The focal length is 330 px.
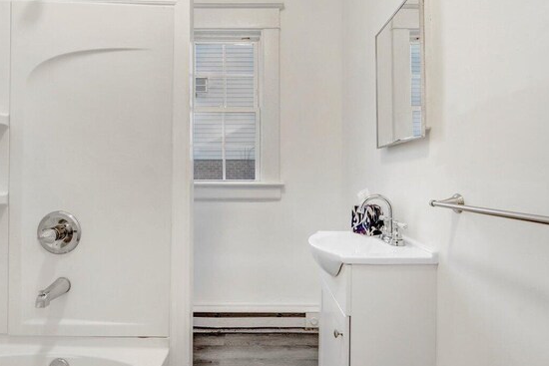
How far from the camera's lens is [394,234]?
146 cm

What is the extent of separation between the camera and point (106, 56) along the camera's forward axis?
1295mm

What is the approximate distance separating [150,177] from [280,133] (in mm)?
1407

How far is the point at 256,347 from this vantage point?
2.22m

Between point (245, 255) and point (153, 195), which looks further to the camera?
point (245, 255)

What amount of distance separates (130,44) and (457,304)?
1.49m

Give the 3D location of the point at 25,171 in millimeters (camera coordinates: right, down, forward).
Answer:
(-985, -47, 1292)

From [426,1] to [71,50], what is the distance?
54.4 inches

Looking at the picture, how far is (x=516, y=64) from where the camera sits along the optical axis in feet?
2.72

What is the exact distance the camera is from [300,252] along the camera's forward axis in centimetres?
257

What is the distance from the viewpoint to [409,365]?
1178 mm

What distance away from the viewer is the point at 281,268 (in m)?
2.57

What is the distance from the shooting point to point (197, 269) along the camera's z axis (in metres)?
2.52

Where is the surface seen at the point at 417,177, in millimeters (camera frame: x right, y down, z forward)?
(580, -24, 1371)

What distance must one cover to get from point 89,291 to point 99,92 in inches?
31.1

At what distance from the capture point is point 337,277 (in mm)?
1285

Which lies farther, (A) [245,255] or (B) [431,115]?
(A) [245,255]

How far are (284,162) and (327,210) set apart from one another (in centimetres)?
50

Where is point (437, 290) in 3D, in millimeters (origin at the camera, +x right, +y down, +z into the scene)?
(570, 377, 1189)

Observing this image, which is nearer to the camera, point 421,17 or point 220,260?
point 421,17

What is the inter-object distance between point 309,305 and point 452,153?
5.91 ft
